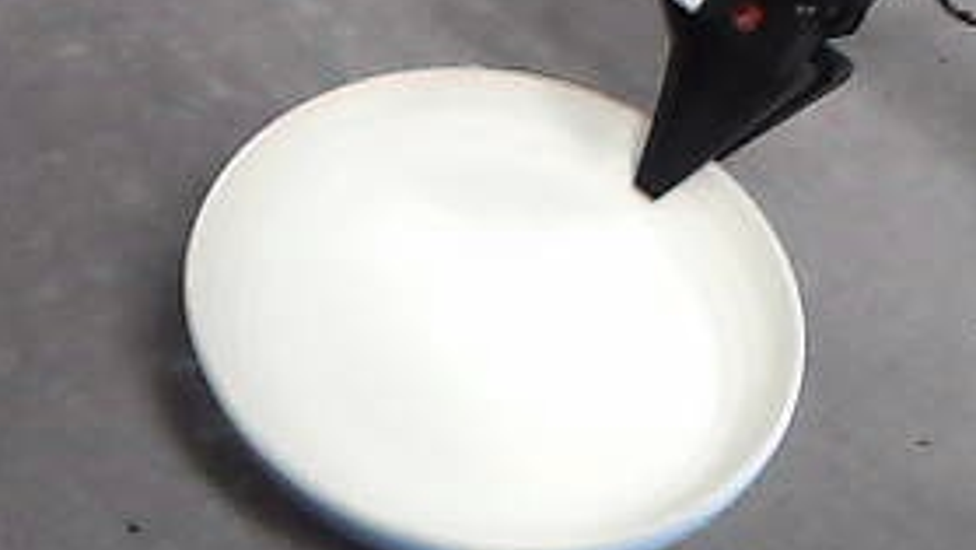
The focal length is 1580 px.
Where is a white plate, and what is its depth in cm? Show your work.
Position in the image: (508, 366)
Edges: (190, 324), (802, 324)
Size in pixels = 802 - 190 = 612 px
True size ~ 21.6 cm
Depth = focal length * true size / size in pixels = 1580 * 21.6 / 612 = 55.8 cm
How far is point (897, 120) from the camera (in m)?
0.751
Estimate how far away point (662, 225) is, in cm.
61.5
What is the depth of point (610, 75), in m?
0.719
